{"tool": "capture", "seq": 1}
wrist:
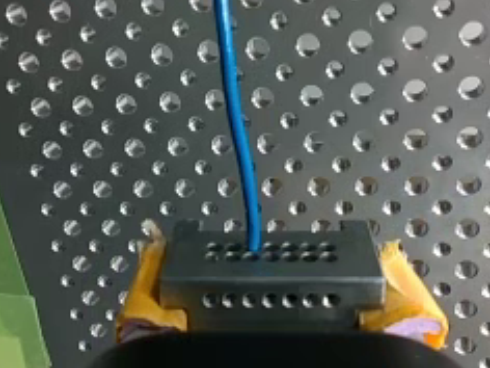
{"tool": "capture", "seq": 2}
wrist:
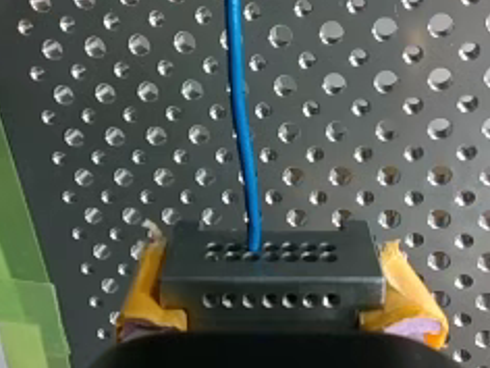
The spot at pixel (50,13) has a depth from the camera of 26.3 cm.
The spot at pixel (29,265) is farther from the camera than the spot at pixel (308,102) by 7.3 cm.
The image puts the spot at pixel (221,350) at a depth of 7.9 cm.
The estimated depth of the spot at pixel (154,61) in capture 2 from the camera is 26.1 cm.
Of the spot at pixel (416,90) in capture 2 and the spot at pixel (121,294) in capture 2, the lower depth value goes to the spot at pixel (416,90) in capture 2.
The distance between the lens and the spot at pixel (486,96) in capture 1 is 23.3 cm.
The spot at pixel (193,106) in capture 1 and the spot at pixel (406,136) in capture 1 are 8.7 cm apart.
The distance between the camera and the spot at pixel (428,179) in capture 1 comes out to 25.2 cm.
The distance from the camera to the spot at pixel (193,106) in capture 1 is 26.1 cm.
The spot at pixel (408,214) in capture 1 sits 26.1 cm from the camera.
